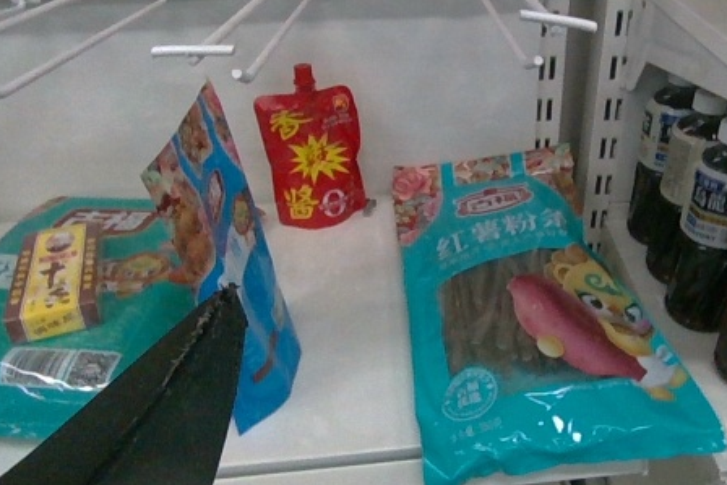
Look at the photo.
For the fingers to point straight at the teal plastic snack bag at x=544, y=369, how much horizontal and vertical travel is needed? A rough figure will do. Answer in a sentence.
6 cm to the right and 29 cm down should do it.

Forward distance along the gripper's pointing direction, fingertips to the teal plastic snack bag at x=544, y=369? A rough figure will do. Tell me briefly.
25 cm along the approach axis.

